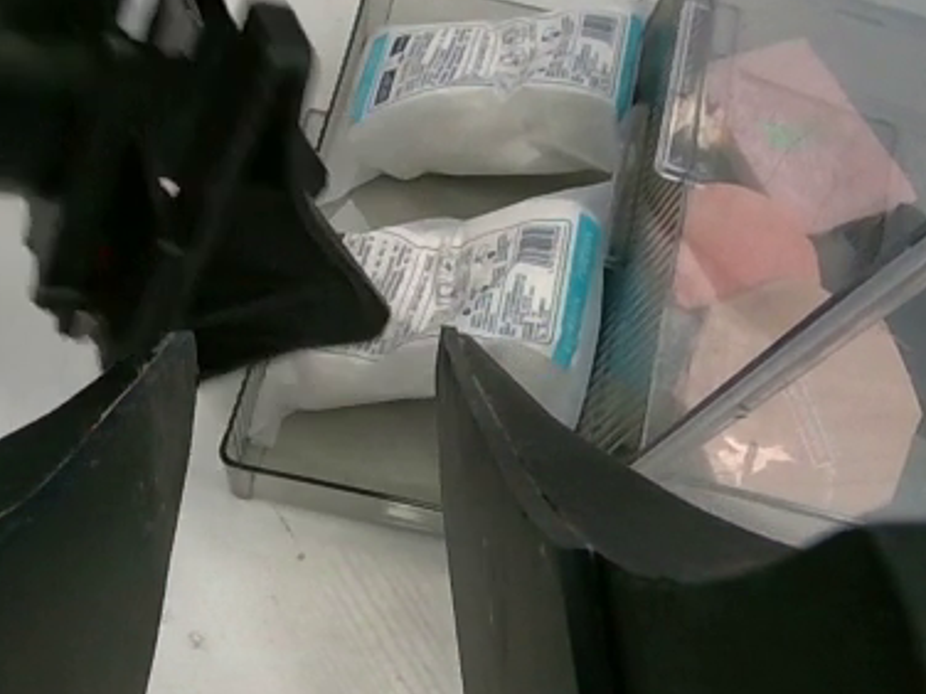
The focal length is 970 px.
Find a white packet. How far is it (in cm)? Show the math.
Position in the image: (511, 94)
Opposite edges: (348, 114), (630, 88)
Apparent size = √((630 − 348)² + (114 − 88)²) = 283 px
Actual size ≈ 11.7 cm
Distance from the camera = focal length × actual size ÷ apparent size = 970 × 11.7 ÷ 283 = 40.1 cm
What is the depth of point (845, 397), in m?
0.252
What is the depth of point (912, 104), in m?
0.333
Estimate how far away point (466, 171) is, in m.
0.419
